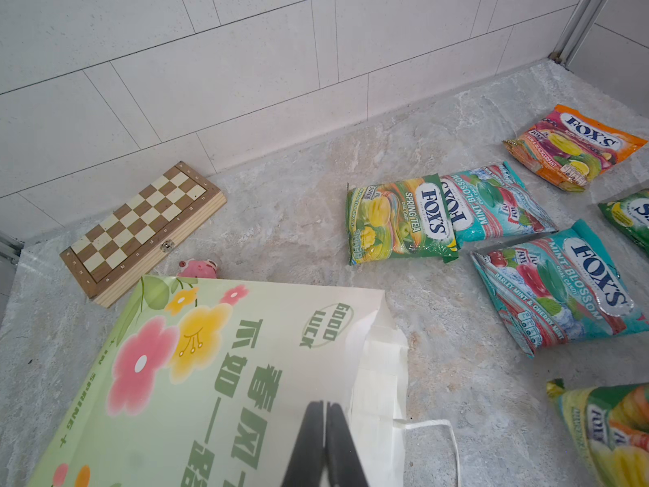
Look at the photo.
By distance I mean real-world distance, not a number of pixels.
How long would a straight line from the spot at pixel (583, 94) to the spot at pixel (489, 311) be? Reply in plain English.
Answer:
The segment joining the spot at pixel (583, 94) and the spot at pixel (489, 311) has a length of 49.0 cm.
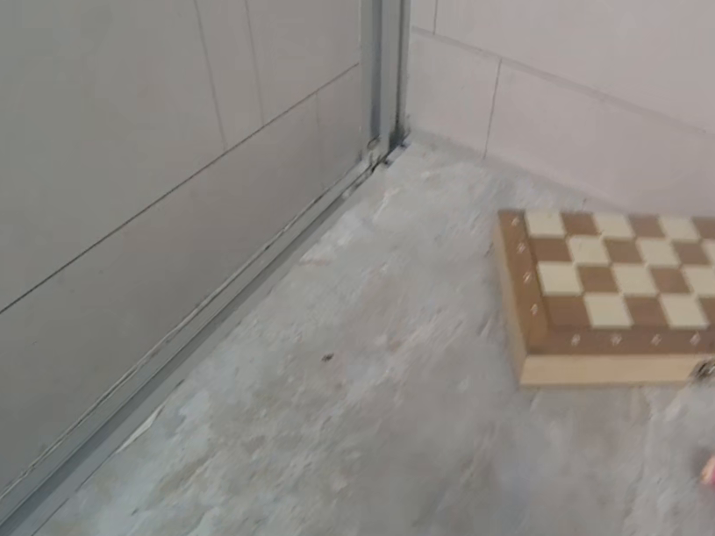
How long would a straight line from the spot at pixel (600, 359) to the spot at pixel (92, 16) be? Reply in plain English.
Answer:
The segment joining the spot at pixel (600, 359) and the spot at pixel (92, 16) has a length of 30.1 cm.
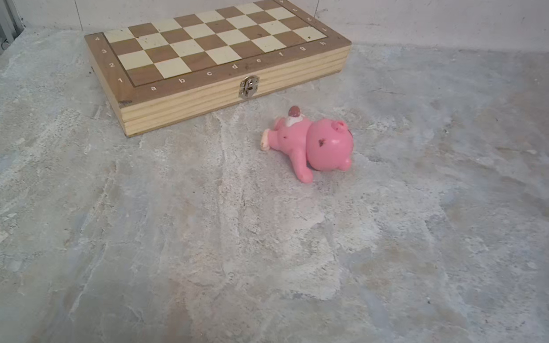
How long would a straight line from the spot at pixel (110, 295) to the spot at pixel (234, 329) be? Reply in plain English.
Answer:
The segment joining the spot at pixel (110, 295) and the spot at pixel (234, 329) has a length of 7.2 cm.
